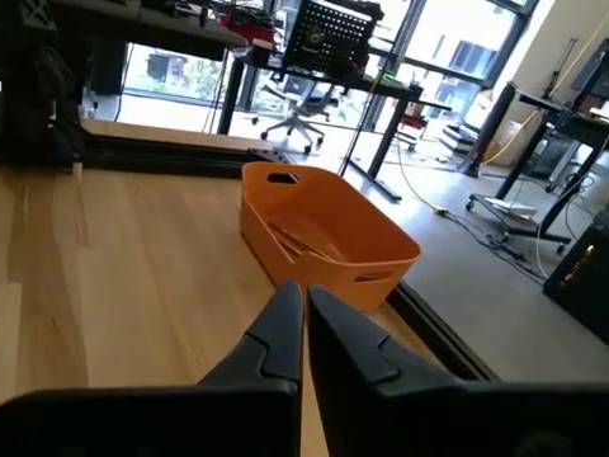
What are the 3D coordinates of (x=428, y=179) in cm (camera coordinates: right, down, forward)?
(115.9, -46.0, 397.5)

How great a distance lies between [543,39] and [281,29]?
11.673ft

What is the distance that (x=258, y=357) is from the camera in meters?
0.07

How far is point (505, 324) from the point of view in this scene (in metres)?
2.27

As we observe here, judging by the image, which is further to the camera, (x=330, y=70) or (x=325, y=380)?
(x=330, y=70)

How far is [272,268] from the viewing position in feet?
1.43

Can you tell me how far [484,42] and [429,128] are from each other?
1.07m

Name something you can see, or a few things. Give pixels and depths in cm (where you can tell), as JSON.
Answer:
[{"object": "wooden table", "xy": [51, 292], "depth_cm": 32.8}, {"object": "orange bin", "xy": [329, 248]}]

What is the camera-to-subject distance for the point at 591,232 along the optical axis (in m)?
2.54

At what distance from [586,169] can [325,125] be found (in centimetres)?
199.8

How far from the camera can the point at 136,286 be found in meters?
0.37

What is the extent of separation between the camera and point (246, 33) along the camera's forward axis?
7.571 ft

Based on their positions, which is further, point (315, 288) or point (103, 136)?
point (103, 136)

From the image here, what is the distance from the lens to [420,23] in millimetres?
4237

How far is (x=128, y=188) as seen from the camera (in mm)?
508

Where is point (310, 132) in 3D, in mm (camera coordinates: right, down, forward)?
(45, -864, 3729)

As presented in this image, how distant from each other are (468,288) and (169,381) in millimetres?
2422

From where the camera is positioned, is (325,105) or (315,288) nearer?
(315,288)
